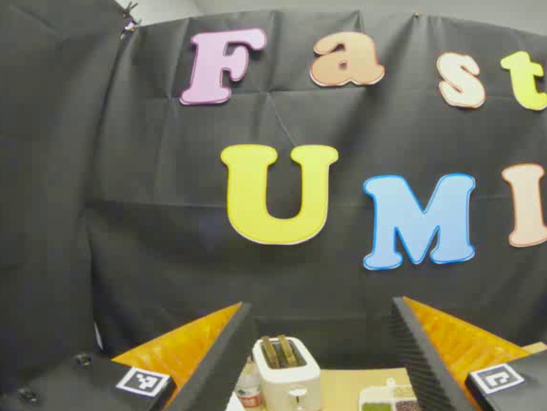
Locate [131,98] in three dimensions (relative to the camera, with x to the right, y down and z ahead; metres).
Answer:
(-0.572, -0.444, 1.022)

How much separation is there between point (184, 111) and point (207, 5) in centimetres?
228.5

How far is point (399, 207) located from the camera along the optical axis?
856 millimetres

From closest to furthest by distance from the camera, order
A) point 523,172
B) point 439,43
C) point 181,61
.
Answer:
1. point 523,172
2. point 439,43
3. point 181,61

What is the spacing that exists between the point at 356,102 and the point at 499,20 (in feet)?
7.89

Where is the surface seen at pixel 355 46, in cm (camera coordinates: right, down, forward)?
(28.1, -63.8, 91.2)

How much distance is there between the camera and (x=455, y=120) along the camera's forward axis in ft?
2.71

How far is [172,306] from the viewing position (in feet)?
3.17

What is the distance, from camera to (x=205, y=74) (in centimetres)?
99.6

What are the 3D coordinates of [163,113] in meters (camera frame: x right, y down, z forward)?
(-0.409, -0.360, 1.002)

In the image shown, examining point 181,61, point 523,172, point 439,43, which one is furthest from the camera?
point 181,61

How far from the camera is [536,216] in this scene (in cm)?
72.2

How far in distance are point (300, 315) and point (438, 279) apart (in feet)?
1.47

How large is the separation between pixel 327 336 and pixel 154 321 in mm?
601

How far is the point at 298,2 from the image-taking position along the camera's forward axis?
2.15 metres

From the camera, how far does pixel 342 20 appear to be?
93.5cm

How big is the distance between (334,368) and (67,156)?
1223mm

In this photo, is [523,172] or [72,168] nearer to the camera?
[523,172]

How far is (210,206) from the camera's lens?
0.96 metres

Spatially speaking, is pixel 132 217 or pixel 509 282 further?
pixel 132 217

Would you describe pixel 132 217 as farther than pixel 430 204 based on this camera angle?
Yes

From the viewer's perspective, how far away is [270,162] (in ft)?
3.04

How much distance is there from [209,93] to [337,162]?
53.2 cm
